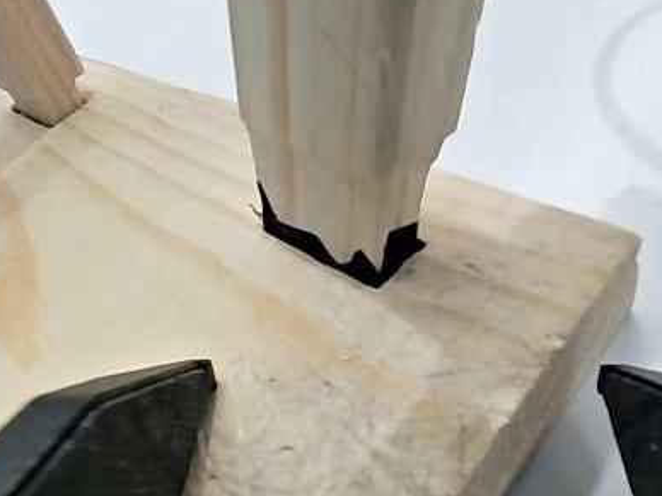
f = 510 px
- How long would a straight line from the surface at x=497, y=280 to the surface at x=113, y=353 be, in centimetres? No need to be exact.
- The segment joining the surface at x=497, y=280 and the surface at x=113, y=353 has a length of 8 cm.
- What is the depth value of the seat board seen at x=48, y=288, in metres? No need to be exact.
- From the lens, the seat board seen at x=48, y=288 is about 0.14 m away.
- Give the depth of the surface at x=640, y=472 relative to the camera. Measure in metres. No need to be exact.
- The surface at x=640, y=472 has a depth from the camera of 0.07 m.
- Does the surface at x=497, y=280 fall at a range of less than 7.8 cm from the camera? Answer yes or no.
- No
